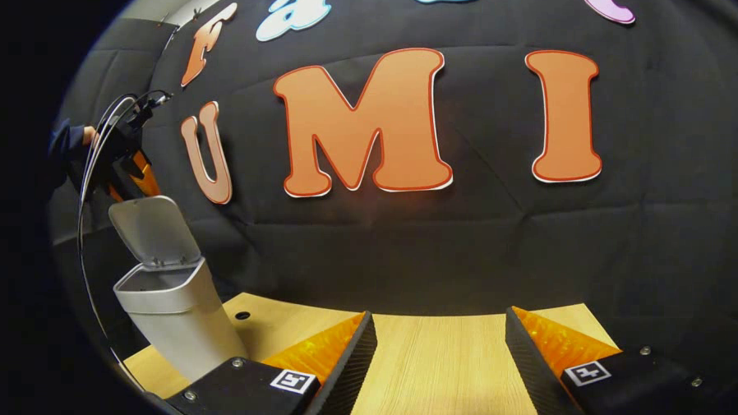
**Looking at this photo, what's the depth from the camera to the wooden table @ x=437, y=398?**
About 0.347 m.

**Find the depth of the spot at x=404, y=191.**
About 0.509 m.

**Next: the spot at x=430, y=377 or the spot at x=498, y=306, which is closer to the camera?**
The spot at x=430, y=377.

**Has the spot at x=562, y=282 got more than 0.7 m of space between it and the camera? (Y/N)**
N.

